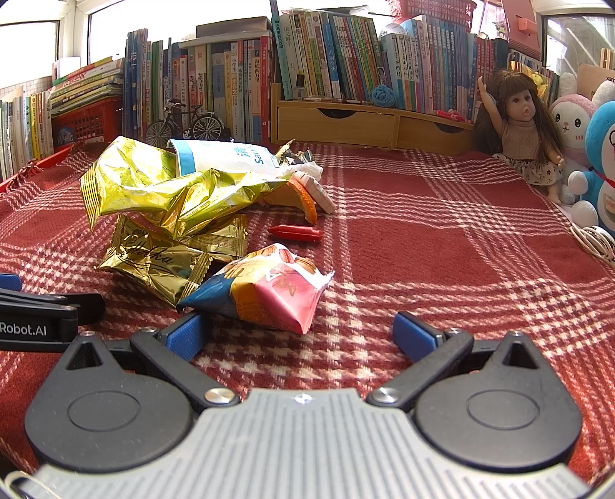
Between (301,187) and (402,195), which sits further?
(402,195)

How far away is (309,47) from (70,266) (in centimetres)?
58.3

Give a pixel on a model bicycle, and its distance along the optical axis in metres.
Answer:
[185, 123], 0.551 metres

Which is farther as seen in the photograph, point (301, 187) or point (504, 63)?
point (504, 63)

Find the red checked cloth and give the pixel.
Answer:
[442,246]

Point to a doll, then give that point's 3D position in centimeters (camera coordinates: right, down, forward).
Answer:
[527, 127], at (42.3, -22.3, 38.7)

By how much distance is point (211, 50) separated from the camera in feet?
1.59

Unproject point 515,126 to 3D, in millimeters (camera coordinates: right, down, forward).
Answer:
(404, -226, 405)

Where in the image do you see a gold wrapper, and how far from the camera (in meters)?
(154,265), 0.156 meters

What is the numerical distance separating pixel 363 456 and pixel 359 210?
0.24m

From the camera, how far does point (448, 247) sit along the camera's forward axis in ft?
0.73

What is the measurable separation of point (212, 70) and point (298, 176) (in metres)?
0.46

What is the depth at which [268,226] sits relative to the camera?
243 millimetres

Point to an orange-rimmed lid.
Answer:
(307,202)

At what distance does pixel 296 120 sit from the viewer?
20.72 inches

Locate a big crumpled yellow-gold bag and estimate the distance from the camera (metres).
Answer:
(154,192), 0.136 metres

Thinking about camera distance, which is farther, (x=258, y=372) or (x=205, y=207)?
(x=205, y=207)

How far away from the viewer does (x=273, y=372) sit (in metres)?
0.12

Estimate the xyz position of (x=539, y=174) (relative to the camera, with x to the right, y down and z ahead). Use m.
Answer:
(0.450, -0.135, 0.401)

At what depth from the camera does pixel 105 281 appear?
167 millimetres

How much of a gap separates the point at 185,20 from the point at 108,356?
886mm

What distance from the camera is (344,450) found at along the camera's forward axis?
40mm

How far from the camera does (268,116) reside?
1.748 ft
